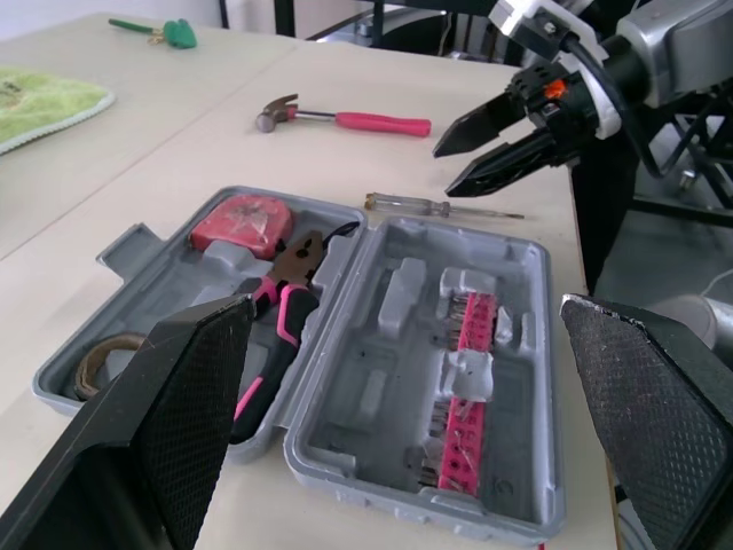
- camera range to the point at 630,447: 3.0 inches
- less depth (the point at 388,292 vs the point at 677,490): the point at 677,490
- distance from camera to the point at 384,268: 11.7 inches
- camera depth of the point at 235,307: 3.6 inches
